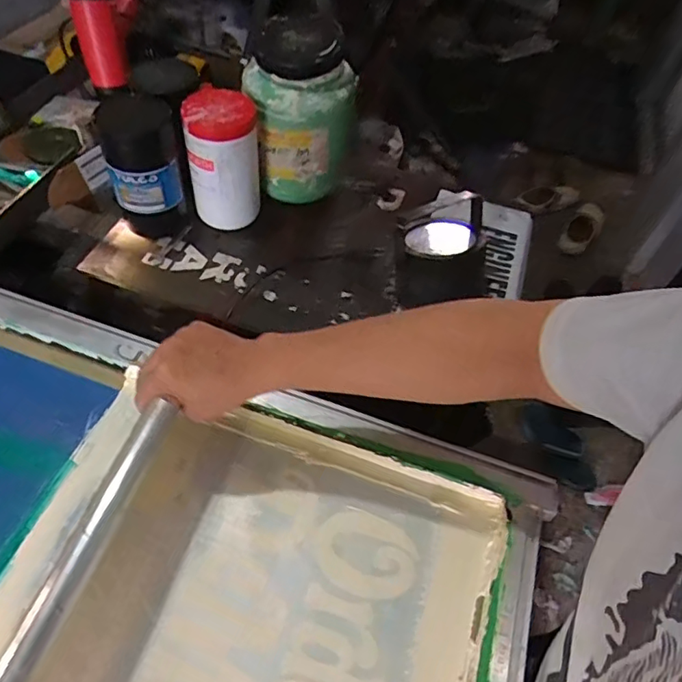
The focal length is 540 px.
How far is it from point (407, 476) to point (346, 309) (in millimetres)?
249

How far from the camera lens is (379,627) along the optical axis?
505 millimetres

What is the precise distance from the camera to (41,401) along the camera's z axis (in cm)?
62.0

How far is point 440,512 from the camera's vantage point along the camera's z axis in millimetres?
575

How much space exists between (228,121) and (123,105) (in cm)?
12.3

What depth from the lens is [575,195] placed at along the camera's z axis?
7.751 ft

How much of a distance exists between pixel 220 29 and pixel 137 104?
5.094ft

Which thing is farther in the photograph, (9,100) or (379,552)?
(9,100)

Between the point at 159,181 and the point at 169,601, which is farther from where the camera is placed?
the point at 159,181

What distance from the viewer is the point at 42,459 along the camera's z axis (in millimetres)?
580

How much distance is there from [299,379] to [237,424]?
0.530ft

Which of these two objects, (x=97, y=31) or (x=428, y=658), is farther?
(x=97, y=31)

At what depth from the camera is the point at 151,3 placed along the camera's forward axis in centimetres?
200.9

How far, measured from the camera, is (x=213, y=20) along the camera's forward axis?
190.9 centimetres

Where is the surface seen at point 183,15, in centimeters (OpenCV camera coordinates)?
(-57.9, -119.4, 198.9)

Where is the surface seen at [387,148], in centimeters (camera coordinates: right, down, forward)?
(17.7, -73.6, 208.1)

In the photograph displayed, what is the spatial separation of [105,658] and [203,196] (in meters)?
0.558

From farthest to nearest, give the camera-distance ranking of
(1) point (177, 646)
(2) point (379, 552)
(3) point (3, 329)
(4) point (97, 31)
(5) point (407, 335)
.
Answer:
1. (4) point (97, 31)
2. (3) point (3, 329)
3. (2) point (379, 552)
4. (1) point (177, 646)
5. (5) point (407, 335)

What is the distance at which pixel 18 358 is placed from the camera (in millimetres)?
651

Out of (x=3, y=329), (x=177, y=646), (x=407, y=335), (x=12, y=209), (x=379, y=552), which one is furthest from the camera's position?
(x=12, y=209)

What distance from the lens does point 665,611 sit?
1.030 ft

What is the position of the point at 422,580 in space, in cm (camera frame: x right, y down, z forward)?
(8.0, 23.3, 52.9)

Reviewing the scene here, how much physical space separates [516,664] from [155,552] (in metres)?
0.350
